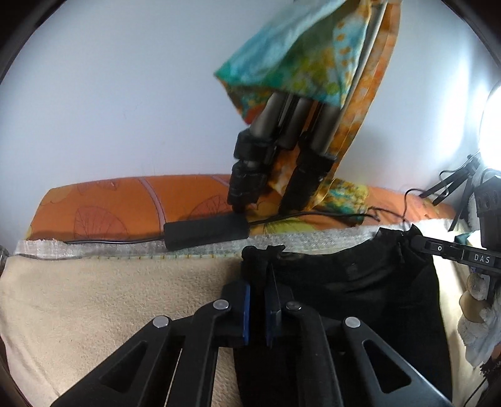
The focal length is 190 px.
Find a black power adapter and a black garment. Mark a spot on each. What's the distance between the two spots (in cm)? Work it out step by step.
Black power adapter: pixel (206, 231), depth ≈ 15.2 cm
Black garment: pixel (359, 281), depth ≈ 14.6 cm
Gap across the image ≈ 14.2 cm
Depth gap = 15.2 - 14.6 = 0.6 cm
Distance = √(gap across the image² + depth gap²) = √(14.2² + 0.6²) = 14.2 cm
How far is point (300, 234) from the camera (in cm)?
18.0
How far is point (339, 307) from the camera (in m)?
0.129
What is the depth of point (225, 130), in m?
0.184
